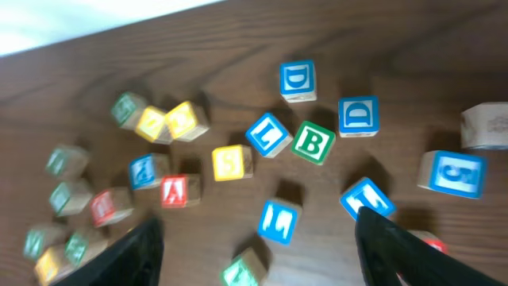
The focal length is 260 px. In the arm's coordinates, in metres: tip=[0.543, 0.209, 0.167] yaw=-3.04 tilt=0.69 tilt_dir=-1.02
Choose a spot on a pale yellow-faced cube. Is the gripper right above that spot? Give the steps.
Pale yellow-faced cube: pixel (232, 157)
Spot straight below the gripper: (309, 207)
Gap right in the image ≈ -0.067 m
Gap up in the image ≈ 0.046 m
Image right, in the arm's axes = (cos(yaw), sin(yaw)) = (cos(-3.04), sin(-3.04)) = (-0.995, -0.101)
Image up, in the arm's axes = (-sin(yaw), cos(yaw)) = (0.101, -0.995)
Move = gap right × image right + gap up × image up = -0.067 × (-0.995, -0.101) + 0.046 × (0.101, -0.995) = (0.071, -0.039) m
New position = tip + move = (0.543, 0.209) + (0.071, -0.039) = (0.614, 0.170) m
Length of the move = √(0.071² + (-0.039)²) = 0.081 m
Lined up (within 0.02 m)? 0.081 ≥ 0.02, so no
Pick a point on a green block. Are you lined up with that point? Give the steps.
Green block: pixel (314, 138)
Spot straight below the gripper: (309, 207)
Gap right in the image ≈ 0.010 m
Gap up in the image ≈ 0.059 m
Image right, in the arm's axes = (cos(yaw), sin(yaw)) = (cos(-3.04), sin(-3.04)) = (-0.995, -0.101)
Image up, in the arm's axes = (-sin(yaw), cos(yaw)) = (0.101, -0.995)
Move = gap right × image right + gap up × image up = 0.010 × (-0.995, -0.101) + 0.059 × (0.101, -0.995) = (-0.004, -0.060) m
New position = tip + move = (0.543, 0.209) + (-0.004, -0.060) = (0.539, 0.149) m
Length of the move = √((-0.004)² + (-0.060)²) = 0.060 m
Lined up (within 0.02 m)? 0.060 ≥ 0.02, so no
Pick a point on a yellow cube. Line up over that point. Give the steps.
Yellow cube: pixel (152, 130)
Spot straight below the gripper: (309, 207)
Gap right in the image ≈ -0.162 m
Gap up in the image ≈ 0.079 m
Image right, in the arm's axes = (cos(yaw), sin(yaw)) = (cos(-3.04), sin(-3.04)) = (-0.995, -0.101)
Image up, in the arm's axes = (-sin(yaw), cos(yaw)) = (0.101, -0.995)
Move = gap right × image right + gap up × image up = -0.162 × (-0.995, -0.101) + 0.079 × (0.101, -0.995) = (0.169, -0.062) m
New position = tip + move = (0.543, 0.209) + (0.169, -0.062) = (0.712, 0.147) m
Length of the move = √(0.169² + (-0.062)²) = 0.180 m
Lined up already (within 0.02 m)? 0.180 ≥ 0.02, so no
